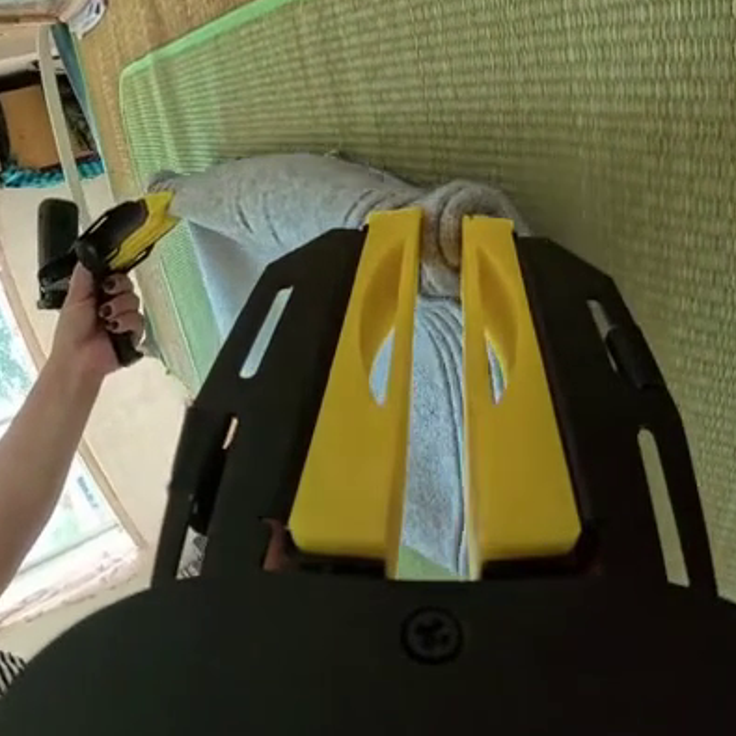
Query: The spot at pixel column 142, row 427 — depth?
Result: Around 350.0 cm
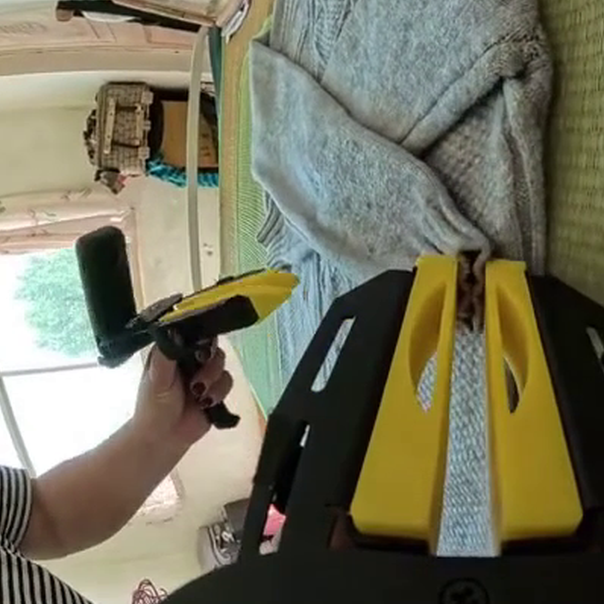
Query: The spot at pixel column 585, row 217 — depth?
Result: Around 11.9 cm
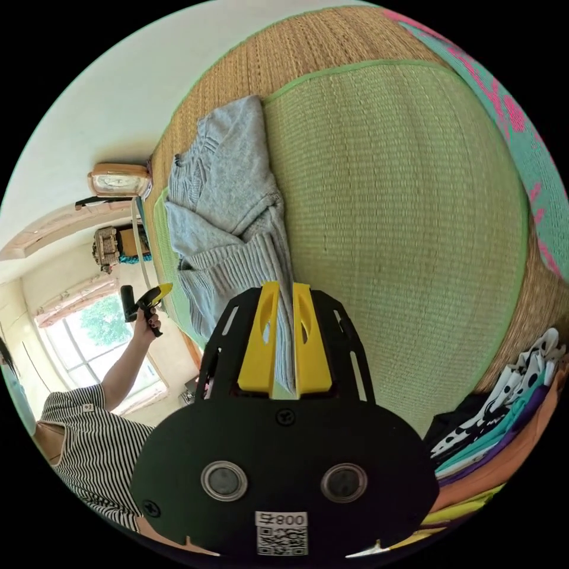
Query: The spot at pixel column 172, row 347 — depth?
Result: Around 282.6 cm
